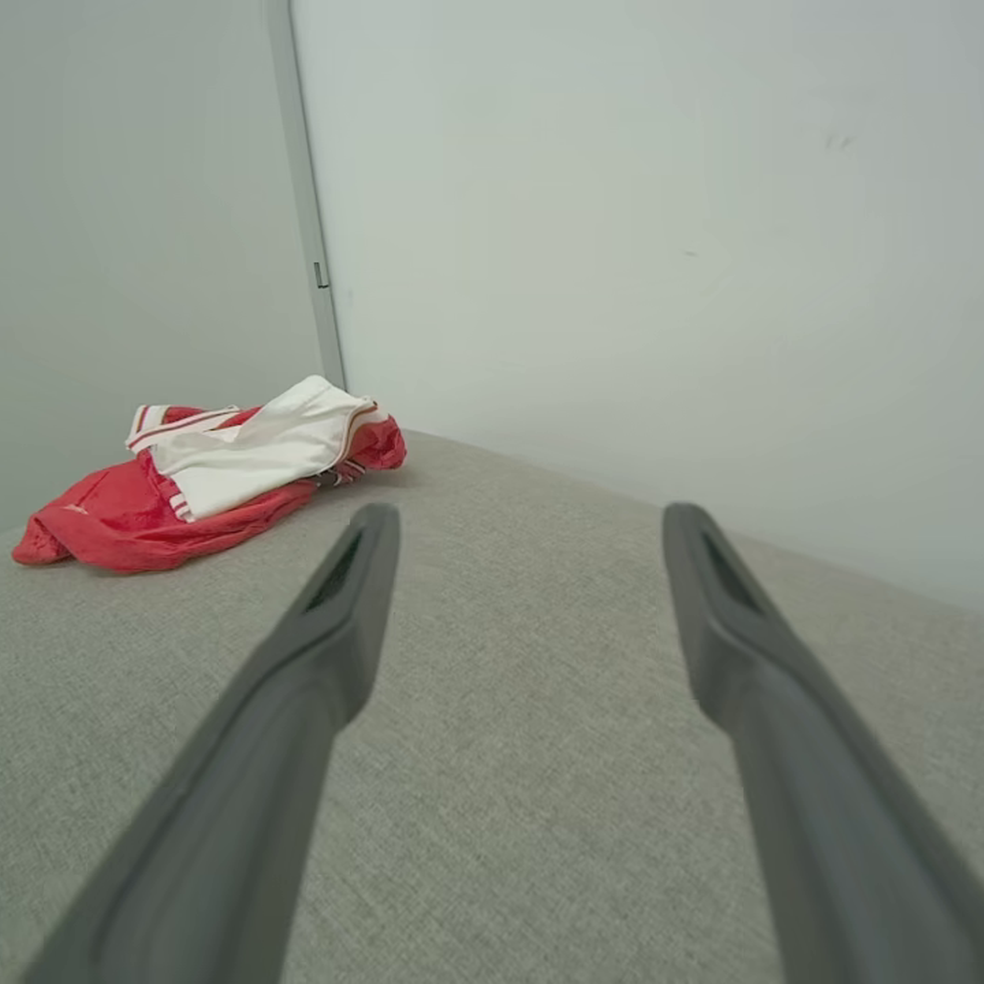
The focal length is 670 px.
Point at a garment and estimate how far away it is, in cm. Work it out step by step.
Position in the image: (230, 466)
Edge pixels: (25, 533), (378, 409)
Apparent size = √((378 − 25)² + (533 − 409)²) = 374 px
Physical size ≈ 23.8 cm
Depth = focal length × physical size / apparent size = 670 × 23.8 / 374 = 42.6 cm
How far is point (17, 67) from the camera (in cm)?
61.0
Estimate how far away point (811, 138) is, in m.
0.490
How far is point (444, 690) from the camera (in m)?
0.300
